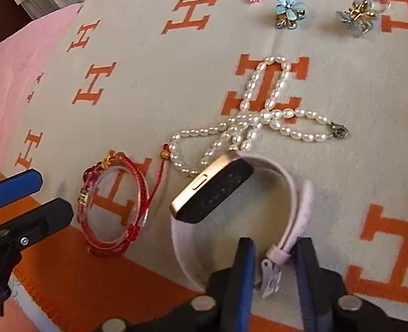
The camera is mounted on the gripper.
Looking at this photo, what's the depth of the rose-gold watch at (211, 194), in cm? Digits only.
13.7

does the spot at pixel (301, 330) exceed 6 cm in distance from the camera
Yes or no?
yes

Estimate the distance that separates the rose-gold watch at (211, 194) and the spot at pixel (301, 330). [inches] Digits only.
2.9

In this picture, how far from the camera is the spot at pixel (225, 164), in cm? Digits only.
13.1

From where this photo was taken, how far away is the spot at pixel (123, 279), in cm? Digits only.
16.6

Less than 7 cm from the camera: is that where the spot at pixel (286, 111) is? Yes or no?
no

